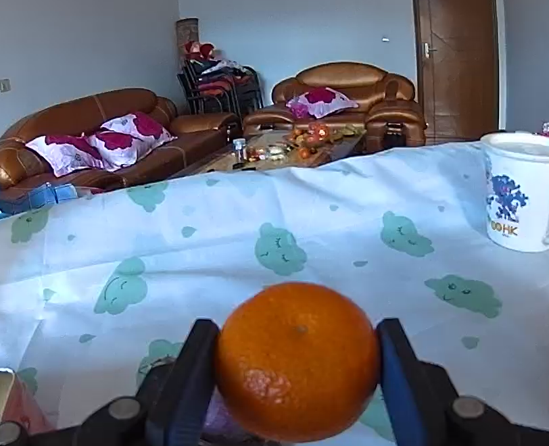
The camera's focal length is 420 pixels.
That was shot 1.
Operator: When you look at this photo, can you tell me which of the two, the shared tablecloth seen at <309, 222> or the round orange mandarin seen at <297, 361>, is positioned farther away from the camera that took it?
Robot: The shared tablecloth.
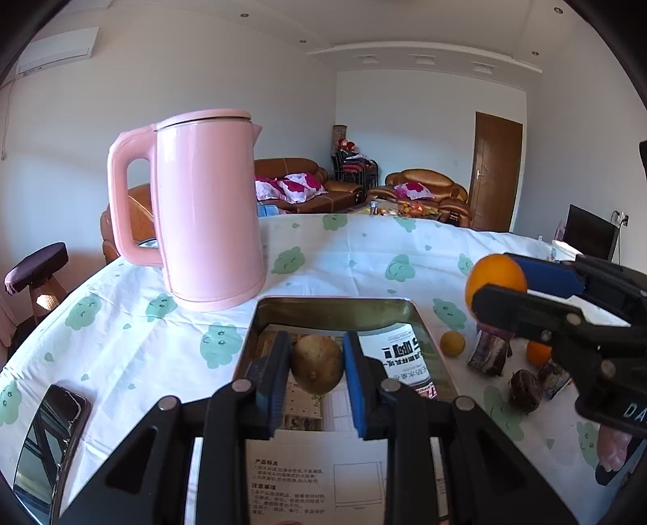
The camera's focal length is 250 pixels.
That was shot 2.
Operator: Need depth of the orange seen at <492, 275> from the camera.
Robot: 0.09 metres.
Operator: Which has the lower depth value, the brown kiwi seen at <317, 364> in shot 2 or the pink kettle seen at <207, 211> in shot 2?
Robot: The brown kiwi.
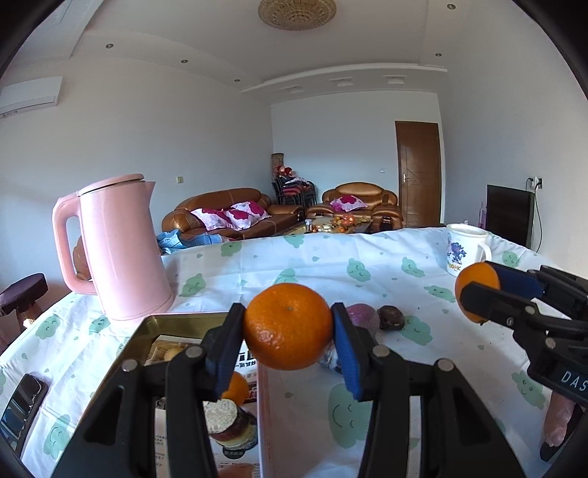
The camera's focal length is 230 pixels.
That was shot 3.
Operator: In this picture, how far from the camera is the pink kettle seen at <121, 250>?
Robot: 0.27 metres.
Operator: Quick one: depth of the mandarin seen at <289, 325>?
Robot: 0.10 metres.
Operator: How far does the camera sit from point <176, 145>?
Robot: 2.47 metres.
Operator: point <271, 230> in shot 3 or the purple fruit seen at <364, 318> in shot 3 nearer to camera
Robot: The purple fruit seen at <364, 318> in shot 3.
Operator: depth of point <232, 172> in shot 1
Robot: 0.43 metres.
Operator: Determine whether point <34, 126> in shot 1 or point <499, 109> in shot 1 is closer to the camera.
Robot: Point <34, 126> in shot 1.
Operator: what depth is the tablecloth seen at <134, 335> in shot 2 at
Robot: 0.22 metres.
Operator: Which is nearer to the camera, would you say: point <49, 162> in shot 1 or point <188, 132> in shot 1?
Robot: Point <49, 162> in shot 1.
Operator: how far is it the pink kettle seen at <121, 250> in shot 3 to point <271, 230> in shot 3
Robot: 2.58 metres.
